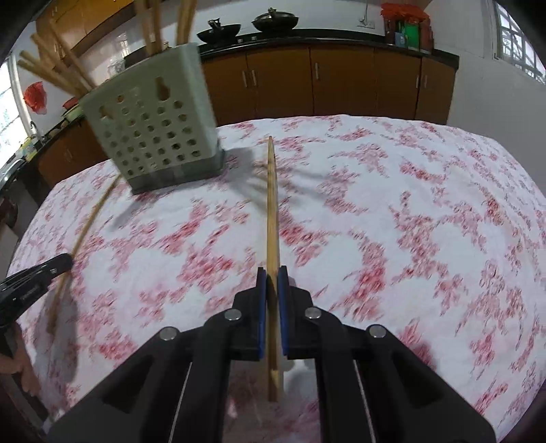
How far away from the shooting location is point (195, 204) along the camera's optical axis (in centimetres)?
19.0

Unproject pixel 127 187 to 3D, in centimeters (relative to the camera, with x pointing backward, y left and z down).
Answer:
(-23.7, 19.9, -4.9)

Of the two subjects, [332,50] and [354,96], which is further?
[354,96]

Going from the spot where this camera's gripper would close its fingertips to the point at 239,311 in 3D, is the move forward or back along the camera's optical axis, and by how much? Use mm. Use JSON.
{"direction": "back", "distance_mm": 50}

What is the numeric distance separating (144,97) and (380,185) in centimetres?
23.4

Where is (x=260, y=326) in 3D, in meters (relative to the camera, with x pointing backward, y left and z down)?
(-0.075, 0.004, 0.041)

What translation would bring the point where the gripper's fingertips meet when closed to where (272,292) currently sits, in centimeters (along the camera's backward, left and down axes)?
(1.0, 0.0, 0.5)

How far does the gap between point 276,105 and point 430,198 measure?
125.0 centimetres

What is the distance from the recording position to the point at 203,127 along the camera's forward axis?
177 millimetres

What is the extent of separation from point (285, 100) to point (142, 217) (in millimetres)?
1243

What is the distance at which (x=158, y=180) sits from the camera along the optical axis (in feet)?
0.699

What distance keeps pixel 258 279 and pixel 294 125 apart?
24.2cm

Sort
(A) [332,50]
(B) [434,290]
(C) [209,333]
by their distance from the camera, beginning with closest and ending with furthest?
(C) [209,333] → (B) [434,290] → (A) [332,50]

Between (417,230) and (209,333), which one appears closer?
(209,333)

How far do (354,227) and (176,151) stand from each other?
0.181 metres

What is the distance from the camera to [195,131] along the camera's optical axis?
0.177 meters

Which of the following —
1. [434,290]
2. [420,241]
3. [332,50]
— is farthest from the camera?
[332,50]

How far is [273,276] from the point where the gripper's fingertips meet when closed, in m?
0.005

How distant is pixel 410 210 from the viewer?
0.155m

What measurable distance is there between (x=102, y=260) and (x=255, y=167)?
190mm

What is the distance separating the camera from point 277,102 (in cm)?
116.1

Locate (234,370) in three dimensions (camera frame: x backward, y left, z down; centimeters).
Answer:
(-9.5, 2.1, 8.4)

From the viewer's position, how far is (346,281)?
0.124m

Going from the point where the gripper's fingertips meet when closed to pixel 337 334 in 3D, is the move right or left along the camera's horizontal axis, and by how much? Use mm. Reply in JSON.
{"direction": "right", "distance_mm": 23}

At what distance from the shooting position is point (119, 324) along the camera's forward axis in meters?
0.115

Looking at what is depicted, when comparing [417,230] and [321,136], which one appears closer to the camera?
[417,230]

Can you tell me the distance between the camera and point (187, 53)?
12.1 cm
